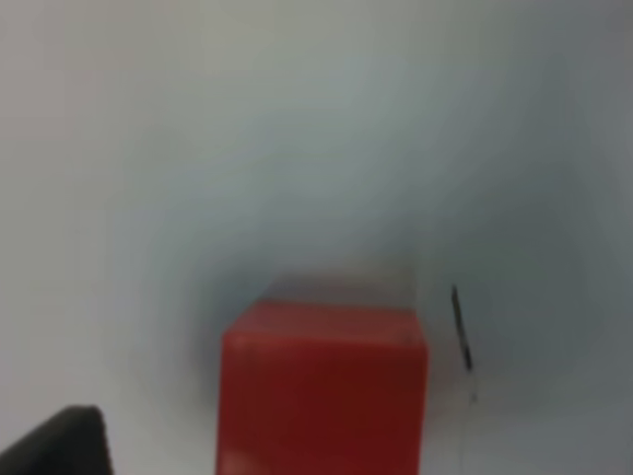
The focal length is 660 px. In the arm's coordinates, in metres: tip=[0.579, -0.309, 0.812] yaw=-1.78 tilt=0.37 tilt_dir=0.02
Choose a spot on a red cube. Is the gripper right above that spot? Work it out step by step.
Red cube: at (320, 410)
Spot straight below the gripper: (361, 422)
Error right in the image ≈ -0.008 m
Error up in the image ≈ 0.002 m
Image right, in the arm's axes = (cos(yaw), sin(yaw)) = (cos(-1.78), sin(-1.78)) = (-0.208, -0.978)
Image up, in the arm's axes = (-sin(yaw), cos(yaw)) = (0.978, -0.208)
Move = error right × image right + error up × image up = -0.008 × (-0.208, -0.978) + 0.002 × (0.978, -0.208) = (0.004, 0.007) m
New position = tip + move = (0.579, -0.309) + (0.004, 0.007) = (0.583, -0.302) m
Length of the move = √(0.004² + 0.007²) = 0.008 m
Lined up (within 0.02 m)? 0.008 < 0.02, so yes
